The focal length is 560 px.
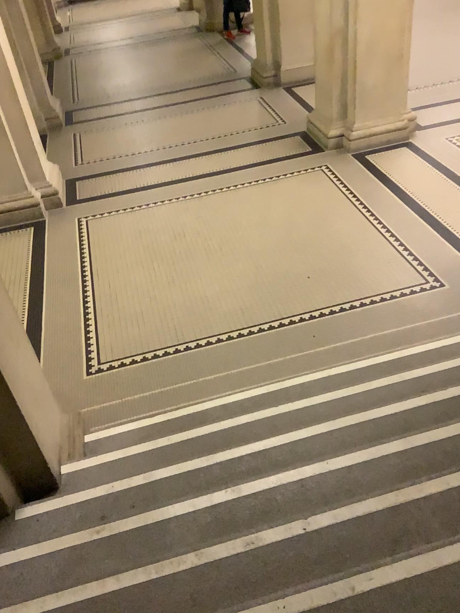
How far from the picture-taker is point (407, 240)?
4.74 metres

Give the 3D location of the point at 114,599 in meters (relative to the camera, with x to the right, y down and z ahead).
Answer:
(-0.38, 0.97, 1.89)

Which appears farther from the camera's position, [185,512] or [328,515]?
[185,512]

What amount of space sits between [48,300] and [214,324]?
4.88 ft

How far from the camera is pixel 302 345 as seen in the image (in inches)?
155

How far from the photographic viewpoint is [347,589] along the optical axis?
166 centimetres

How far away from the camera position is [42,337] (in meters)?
4.35

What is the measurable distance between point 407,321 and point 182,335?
163 cm

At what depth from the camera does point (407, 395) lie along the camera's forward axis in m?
2.93

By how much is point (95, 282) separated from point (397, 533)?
3.51m

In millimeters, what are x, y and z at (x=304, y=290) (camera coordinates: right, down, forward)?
(592, -129, 4413)

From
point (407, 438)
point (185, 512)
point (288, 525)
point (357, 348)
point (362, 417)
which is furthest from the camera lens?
point (357, 348)

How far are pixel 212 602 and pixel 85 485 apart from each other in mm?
1090

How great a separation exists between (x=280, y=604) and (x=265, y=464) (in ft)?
3.13

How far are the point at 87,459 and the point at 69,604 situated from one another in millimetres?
1136

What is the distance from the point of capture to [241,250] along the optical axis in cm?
497

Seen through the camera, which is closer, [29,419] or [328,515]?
[328,515]

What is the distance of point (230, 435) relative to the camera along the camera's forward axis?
9.64ft

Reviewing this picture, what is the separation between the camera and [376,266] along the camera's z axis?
453cm

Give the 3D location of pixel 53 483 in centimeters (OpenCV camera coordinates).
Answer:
(-87, 87, 278)

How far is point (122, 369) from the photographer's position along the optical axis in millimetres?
3958

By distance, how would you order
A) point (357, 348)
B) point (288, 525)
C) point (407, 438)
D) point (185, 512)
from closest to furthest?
point (288, 525) → point (185, 512) → point (407, 438) → point (357, 348)

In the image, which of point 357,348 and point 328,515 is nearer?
point 328,515
